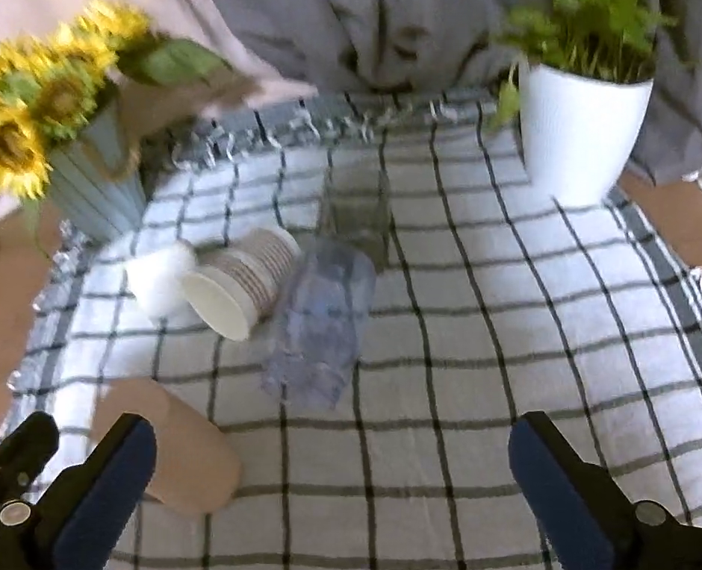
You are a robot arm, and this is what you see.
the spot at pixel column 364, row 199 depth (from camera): 484 millimetres.
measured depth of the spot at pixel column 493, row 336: 364 millimetres.
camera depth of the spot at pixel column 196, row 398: 360 millimetres.
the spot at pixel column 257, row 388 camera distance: 361 millimetres.
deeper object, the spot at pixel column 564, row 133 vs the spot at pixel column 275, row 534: The spot at pixel column 564, row 133.
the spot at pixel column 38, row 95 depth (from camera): 313 millimetres.
